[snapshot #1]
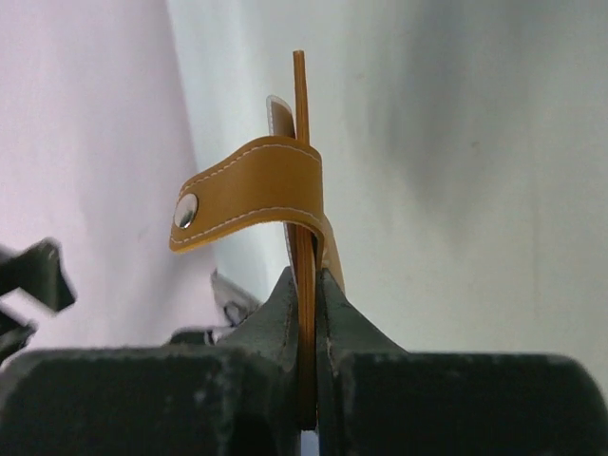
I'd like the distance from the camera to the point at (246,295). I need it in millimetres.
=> ~662mm.
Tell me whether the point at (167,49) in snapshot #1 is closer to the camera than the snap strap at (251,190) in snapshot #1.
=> No.
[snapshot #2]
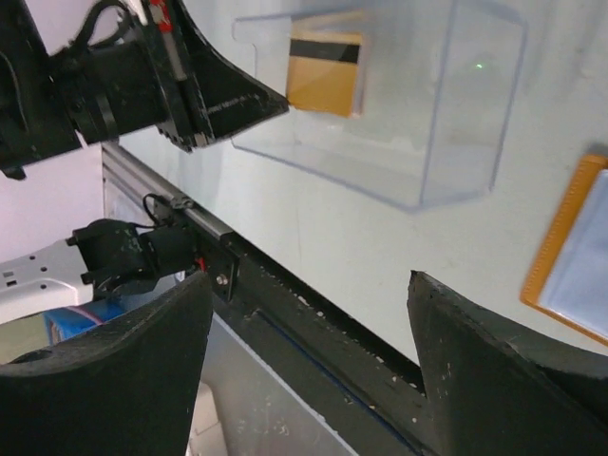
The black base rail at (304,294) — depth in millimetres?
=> ~433mm.
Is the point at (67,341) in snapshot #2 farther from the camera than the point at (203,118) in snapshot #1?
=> No.
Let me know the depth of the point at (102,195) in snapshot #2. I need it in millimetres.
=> ~778mm.
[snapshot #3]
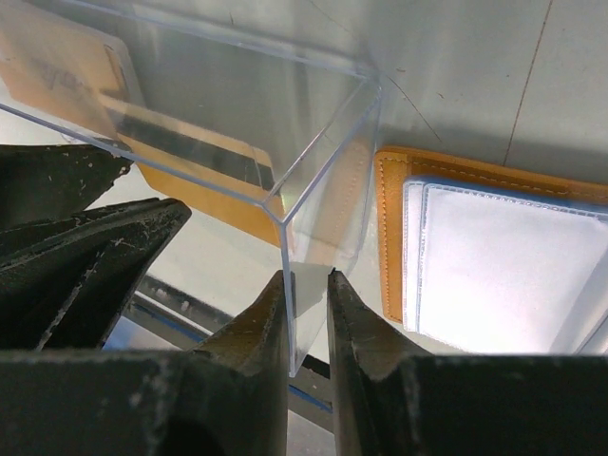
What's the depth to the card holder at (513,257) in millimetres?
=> ~132mm.
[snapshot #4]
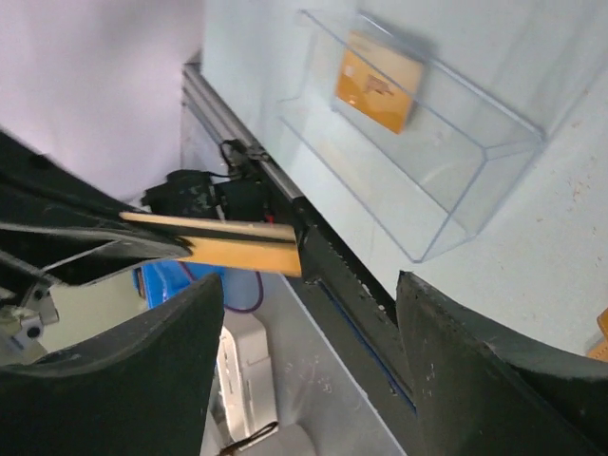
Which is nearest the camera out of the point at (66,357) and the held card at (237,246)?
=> The point at (66,357).
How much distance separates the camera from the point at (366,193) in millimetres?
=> ~398mm.
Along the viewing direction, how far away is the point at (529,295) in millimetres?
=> ~280mm.
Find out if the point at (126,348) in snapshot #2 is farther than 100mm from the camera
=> No.
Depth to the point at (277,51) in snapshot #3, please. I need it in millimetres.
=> ~133mm.
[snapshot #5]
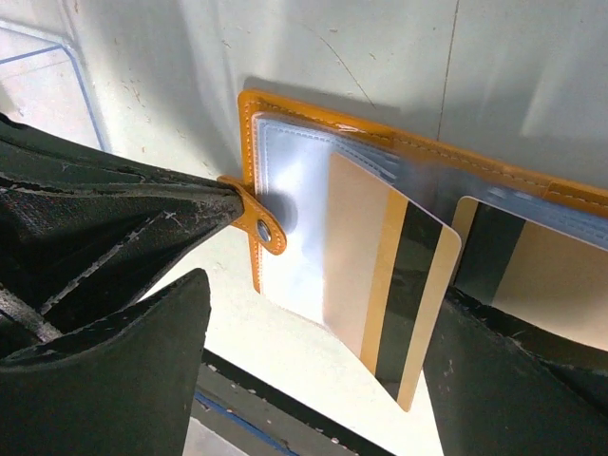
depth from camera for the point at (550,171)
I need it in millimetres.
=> ~106mm.
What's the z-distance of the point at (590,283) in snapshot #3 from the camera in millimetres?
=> ~123mm.
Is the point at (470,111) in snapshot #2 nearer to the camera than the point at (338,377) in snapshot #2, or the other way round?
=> The point at (470,111) in snapshot #2.
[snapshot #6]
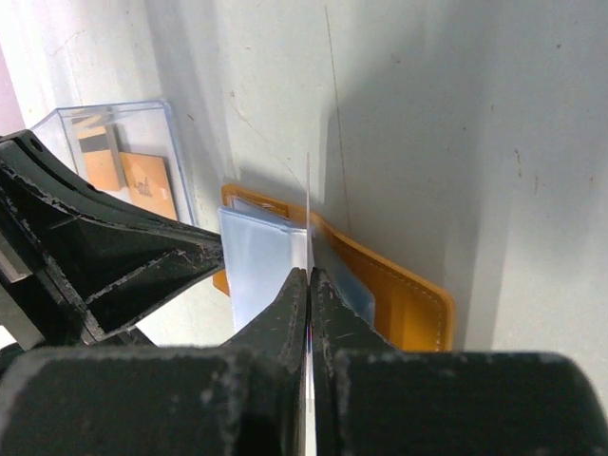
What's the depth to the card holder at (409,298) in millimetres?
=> ~152mm.
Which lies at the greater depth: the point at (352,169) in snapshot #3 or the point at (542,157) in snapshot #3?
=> The point at (352,169) in snapshot #3.
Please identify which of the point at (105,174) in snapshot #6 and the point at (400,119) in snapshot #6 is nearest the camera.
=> The point at (400,119) in snapshot #6.
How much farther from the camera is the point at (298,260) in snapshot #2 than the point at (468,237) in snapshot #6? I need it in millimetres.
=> 298mm.
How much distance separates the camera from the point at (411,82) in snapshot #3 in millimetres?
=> ~118mm.
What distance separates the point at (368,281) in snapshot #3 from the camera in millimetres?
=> ~197mm.
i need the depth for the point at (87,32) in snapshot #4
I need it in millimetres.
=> ~587mm.
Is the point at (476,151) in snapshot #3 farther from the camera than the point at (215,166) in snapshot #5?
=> No.
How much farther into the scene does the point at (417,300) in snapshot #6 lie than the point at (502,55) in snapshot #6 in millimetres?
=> ~42mm.
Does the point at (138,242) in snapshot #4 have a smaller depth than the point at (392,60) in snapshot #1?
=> Yes.
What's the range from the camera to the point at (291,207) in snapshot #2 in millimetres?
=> ~417mm.
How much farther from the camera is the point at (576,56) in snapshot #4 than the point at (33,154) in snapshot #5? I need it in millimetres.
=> 108mm.
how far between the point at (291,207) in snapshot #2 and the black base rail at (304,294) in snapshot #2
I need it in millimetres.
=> ~94mm.
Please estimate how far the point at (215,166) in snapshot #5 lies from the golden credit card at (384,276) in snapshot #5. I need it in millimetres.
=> ~88mm.
